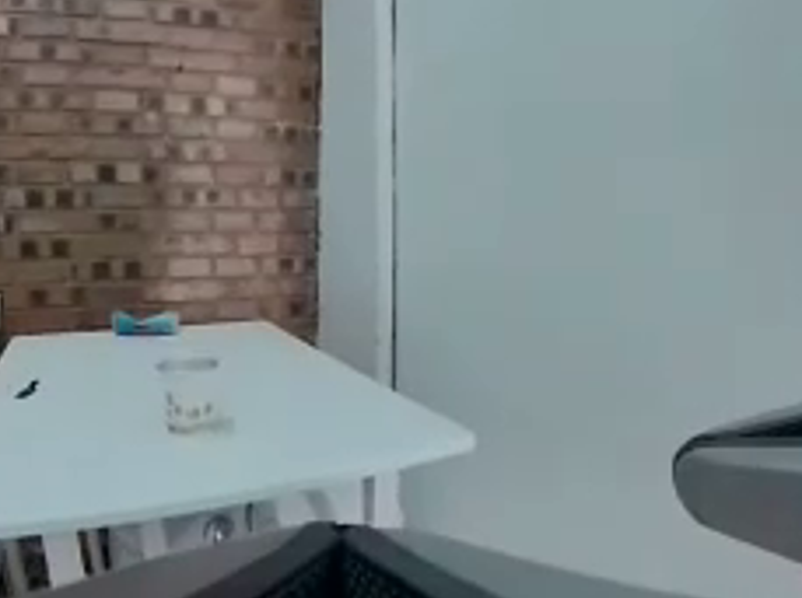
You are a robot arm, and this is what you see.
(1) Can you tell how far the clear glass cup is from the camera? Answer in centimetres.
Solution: 57.3 centimeters
